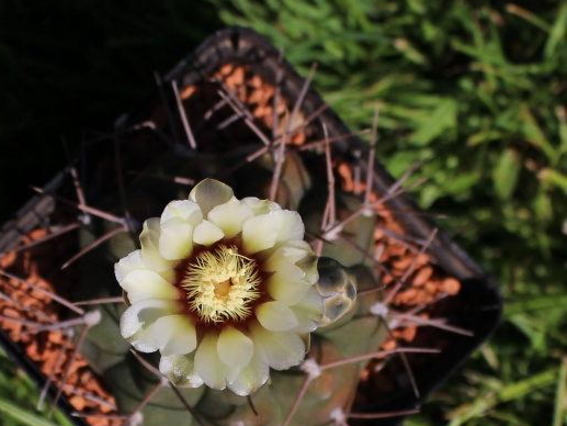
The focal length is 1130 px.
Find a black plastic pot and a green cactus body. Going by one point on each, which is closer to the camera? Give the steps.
Black plastic pot: at (404, 209), depth ~ 21.1 cm
Green cactus body: at (280, 385), depth ~ 18.3 cm
Depths: 18.3 < 21.1
Closer to the camera: green cactus body
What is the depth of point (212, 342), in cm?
15.7
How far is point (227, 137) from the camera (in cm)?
22.0
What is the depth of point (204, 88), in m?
0.222
